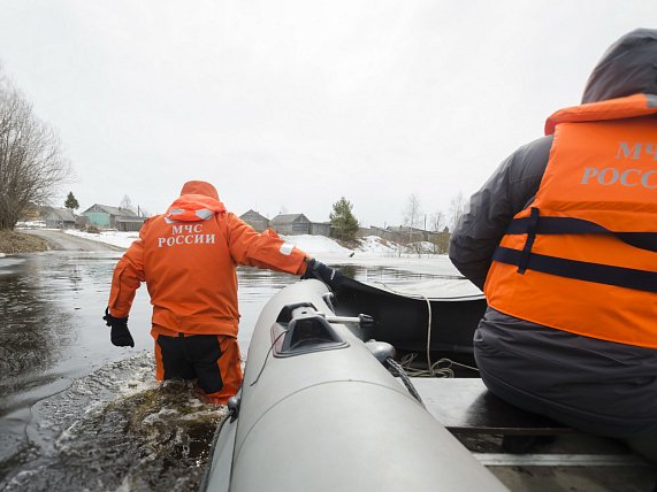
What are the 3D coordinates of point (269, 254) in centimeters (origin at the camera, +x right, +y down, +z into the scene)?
(-44, 6, 257)

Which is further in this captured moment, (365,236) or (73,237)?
(365,236)

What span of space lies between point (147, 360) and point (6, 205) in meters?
27.3

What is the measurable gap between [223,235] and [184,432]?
4.59 feet

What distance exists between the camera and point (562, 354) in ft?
3.96

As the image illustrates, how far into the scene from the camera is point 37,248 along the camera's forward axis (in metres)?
21.2

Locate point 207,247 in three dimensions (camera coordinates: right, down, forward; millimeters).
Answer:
(-900, 13, 2561)

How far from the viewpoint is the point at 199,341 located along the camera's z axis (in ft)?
8.25

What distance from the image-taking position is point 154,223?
2.71m

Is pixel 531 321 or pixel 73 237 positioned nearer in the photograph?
pixel 531 321

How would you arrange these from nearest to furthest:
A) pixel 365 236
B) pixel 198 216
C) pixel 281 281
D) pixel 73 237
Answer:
pixel 198 216
pixel 281 281
pixel 73 237
pixel 365 236

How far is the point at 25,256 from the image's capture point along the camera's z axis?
16678 mm

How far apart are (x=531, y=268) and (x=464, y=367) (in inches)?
90.1

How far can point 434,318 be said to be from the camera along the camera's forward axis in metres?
3.61

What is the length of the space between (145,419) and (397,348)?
7.67 ft

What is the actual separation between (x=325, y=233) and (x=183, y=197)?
46009mm

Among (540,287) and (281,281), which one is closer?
(540,287)

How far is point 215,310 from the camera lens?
256 cm

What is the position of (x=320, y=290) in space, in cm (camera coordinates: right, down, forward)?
(-8, 37, 298)

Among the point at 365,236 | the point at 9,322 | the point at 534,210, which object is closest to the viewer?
the point at 534,210

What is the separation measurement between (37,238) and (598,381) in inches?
1271

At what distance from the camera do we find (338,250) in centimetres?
3848

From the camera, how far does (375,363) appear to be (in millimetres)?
1377
